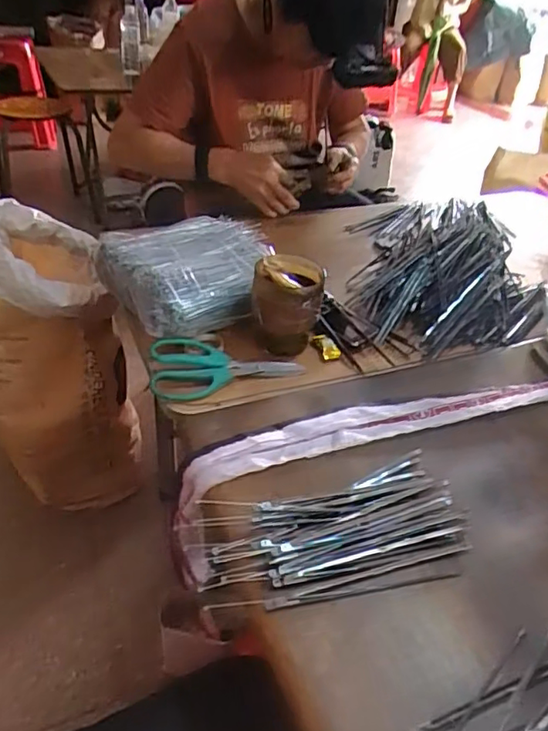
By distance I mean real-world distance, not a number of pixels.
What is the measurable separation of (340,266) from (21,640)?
0.884 metres

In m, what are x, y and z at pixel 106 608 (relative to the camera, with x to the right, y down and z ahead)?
(-0.323, 0.468, 1.088)

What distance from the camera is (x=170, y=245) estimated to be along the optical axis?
768mm

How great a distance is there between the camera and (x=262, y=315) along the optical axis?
67.4 centimetres

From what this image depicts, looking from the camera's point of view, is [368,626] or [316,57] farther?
[316,57]

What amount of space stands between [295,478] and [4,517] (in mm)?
911

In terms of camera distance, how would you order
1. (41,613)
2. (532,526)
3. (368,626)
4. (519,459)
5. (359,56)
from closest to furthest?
(368,626) → (532,526) → (519,459) → (359,56) → (41,613)

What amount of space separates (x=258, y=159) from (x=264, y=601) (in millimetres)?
799

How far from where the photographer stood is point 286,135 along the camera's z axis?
1.200 meters

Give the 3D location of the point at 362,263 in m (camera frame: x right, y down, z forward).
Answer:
(0.149, -0.171, 0.950)

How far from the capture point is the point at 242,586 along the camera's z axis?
1.510 feet

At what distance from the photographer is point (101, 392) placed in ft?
3.563

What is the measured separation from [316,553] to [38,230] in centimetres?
92.2

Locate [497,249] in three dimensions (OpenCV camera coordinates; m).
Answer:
(0.348, -0.180, 0.878)

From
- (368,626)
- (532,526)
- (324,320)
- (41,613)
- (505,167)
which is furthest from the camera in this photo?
(505,167)

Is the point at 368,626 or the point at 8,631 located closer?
the point at 368,626

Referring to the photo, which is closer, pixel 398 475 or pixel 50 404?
pixel 398 475

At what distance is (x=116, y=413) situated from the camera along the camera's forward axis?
111.6 centimetres

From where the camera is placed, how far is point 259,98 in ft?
3.634

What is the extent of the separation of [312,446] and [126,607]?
70.8 cm

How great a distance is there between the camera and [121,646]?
1.046 m

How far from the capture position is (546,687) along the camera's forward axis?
1.353 ft

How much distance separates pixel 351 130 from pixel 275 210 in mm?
387
